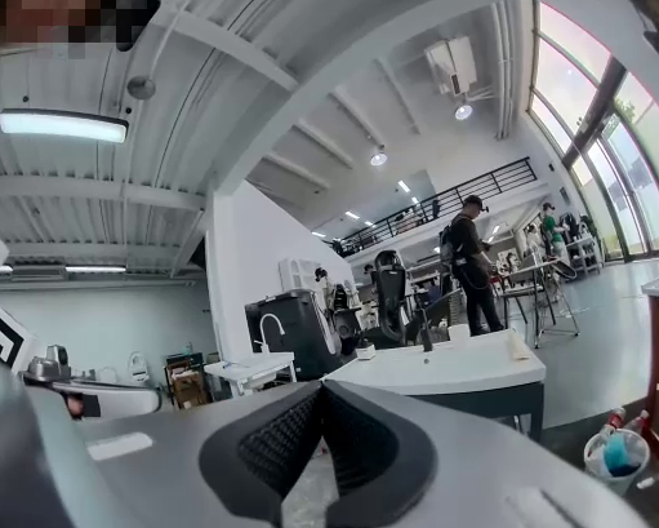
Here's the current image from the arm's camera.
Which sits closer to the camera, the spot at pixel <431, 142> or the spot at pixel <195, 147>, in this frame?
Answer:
spot at pixel <195, 147>
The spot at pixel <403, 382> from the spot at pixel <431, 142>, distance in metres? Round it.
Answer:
7.2
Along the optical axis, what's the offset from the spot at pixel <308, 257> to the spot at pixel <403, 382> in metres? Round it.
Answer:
-3.8
